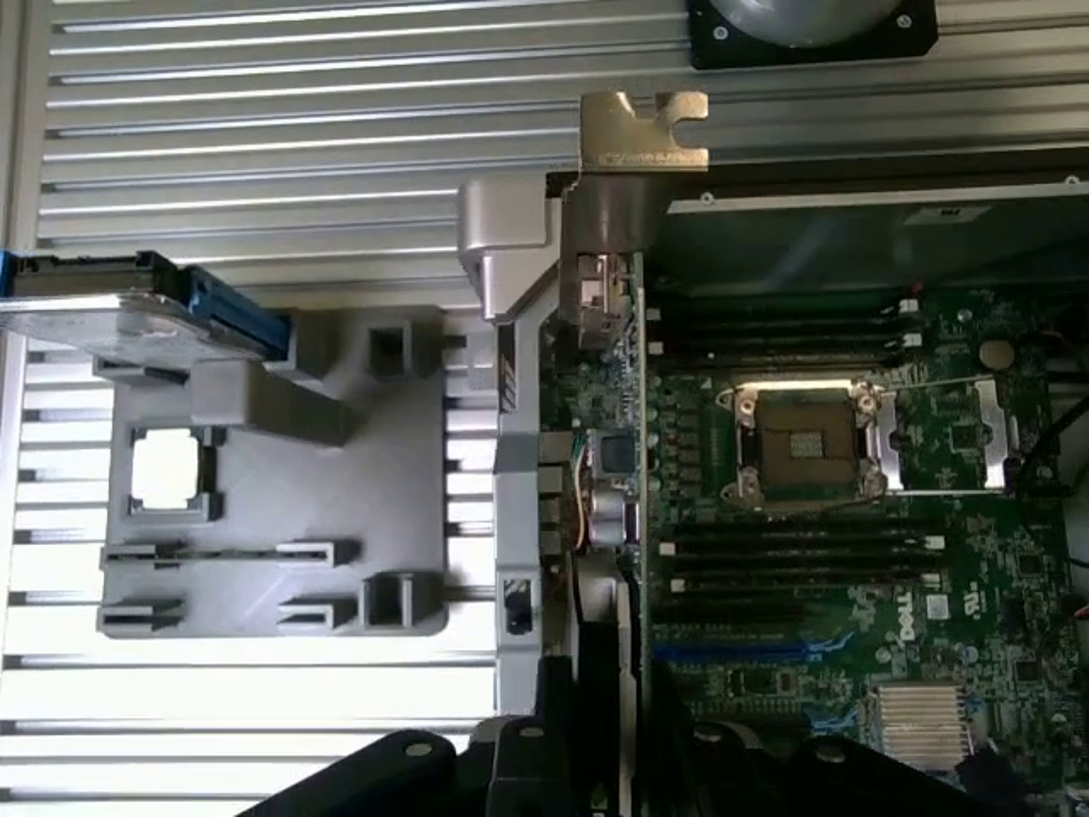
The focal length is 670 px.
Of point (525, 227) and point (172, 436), point (172, 436) is lower.
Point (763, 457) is 2 cm above the work surface.
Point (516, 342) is 16 cm above the work surface.
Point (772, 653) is 3 cm above the work surface.
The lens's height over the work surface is 42 cm.
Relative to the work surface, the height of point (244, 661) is 0 cm.
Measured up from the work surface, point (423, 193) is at 0 cm.
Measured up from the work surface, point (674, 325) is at 3 cm.
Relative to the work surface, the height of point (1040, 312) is 2 cm.
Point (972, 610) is 2 cm above the work surface.
